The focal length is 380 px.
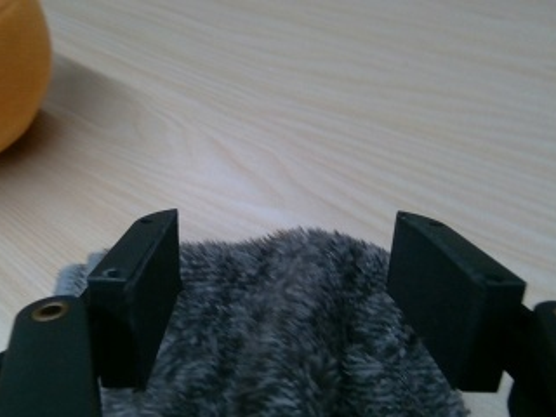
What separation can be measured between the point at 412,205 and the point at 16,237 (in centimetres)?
19.4

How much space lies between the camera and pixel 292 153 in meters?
0.21

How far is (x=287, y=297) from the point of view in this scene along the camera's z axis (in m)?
0.13

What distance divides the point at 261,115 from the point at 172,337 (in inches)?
5.84

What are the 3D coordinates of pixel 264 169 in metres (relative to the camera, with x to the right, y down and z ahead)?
(-0.007, -0.021, 0.203)

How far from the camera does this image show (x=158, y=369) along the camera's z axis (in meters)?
0.12

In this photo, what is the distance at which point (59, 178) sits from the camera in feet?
0.66

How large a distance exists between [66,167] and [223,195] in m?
0.09

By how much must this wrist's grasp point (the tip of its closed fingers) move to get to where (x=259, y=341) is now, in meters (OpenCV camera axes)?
(-0.006, 0.036, 0.007)

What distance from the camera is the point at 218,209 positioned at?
0.19m

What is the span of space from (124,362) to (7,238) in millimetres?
150

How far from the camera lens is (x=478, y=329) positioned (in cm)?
6.9

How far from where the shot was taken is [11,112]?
0.588 feet

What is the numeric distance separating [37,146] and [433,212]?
0.734 ft

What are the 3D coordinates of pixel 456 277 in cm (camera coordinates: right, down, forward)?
(3.4, 1.3, 7.5)

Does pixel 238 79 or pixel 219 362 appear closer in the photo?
pixel 219 362

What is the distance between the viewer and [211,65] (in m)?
0.27

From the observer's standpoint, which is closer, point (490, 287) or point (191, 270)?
point (490, 287)

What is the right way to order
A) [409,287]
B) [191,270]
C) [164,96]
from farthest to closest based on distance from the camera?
[164,96] → [191,270] → [409,287]

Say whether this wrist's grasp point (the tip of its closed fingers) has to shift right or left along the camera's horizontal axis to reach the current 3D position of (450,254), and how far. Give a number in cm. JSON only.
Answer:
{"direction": "right", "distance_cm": 3.5}

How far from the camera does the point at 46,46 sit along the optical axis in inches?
7.39

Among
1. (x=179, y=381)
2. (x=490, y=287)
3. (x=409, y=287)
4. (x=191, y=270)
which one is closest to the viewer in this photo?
(x=490, y=287)

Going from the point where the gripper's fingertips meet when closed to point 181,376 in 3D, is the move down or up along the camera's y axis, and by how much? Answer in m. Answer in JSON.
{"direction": "down", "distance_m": 0.046}

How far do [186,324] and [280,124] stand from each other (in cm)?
13.6

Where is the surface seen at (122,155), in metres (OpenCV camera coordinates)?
(-0.089, -0.030, 0.210)

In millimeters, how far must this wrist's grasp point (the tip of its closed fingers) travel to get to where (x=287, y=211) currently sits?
73

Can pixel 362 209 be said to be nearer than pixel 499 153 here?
Yes
